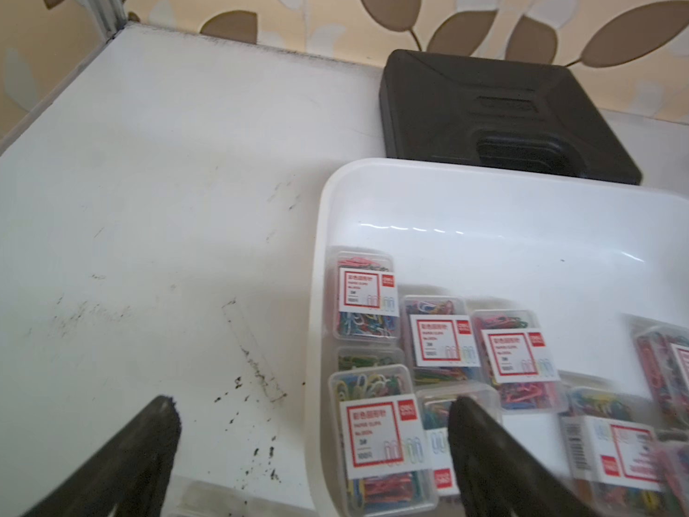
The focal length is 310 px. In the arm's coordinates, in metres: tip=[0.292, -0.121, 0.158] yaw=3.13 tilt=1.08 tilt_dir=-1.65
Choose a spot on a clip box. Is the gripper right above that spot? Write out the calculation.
Clip box: pixel (377, 432)
Going straight down, the gripper lands at: (288, 444)
Gap right in the picture ≈ 0.047 m
Gap up in the picture ≈ 0.003 m
Picture right, in the arm's axes = (cos(yaw), sin(yaw)) = (cos(3.13), sin(3.13)) = (-1.000, 0.012)
Picture up, in the arm's axes = (-sin(yaw), cos(yaw)) = (-0.012, -1.000)
Move = gap right * picture right + gap up * picture up = 0.047 * (-1.000, 0.012) + 0.003 * (-0.012, -1.000) = (-0.047, -0.002) m
Target = tip + move = (0.292, -0.121) + (-0.047, -0.002) = (0.245, -0.123) m
Length of the move = sqrt((-0.047)^2 + (-0.002)^2) = 0.047 m
Lined up (within 0.02 m)? 0.047 >= 0.02, so no
